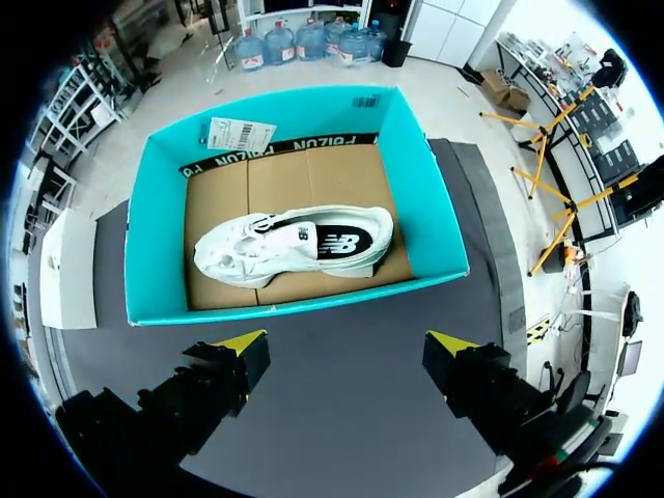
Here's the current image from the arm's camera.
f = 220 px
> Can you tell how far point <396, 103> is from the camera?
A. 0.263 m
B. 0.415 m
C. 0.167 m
A
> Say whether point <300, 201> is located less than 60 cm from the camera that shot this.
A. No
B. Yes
B
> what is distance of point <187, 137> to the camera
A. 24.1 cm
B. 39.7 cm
A
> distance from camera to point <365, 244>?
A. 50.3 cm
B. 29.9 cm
B
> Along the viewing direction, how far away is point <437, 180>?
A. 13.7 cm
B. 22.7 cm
B
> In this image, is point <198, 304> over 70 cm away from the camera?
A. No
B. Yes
A
